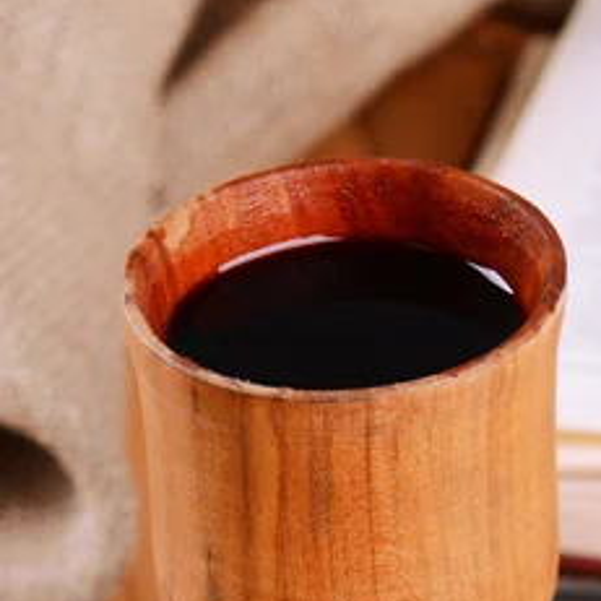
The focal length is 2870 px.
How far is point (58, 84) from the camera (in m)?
0.630
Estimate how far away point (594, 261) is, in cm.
69.8
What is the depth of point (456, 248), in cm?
48.9
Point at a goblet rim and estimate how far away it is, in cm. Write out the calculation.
Position in the image: (368, 391)
Edges: (123, 303), (565, 266)
Size in pixels = √((565 - 123)² + (303 - 266)²) = 444 px
True size ≈ 7.1 cm
Distance = focal length · true size / size in pixels = 2870 · 7.1 / 444 = 45.9 cm
